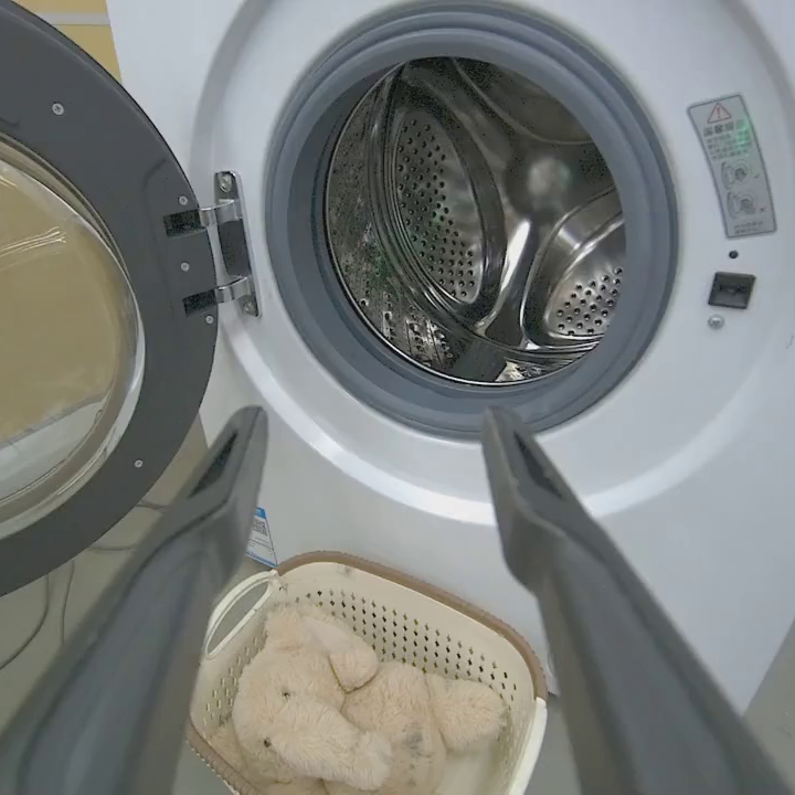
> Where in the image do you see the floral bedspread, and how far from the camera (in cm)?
Can't see any floral bedspread
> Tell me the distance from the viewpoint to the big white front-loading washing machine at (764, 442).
Approx. 35.2 cm
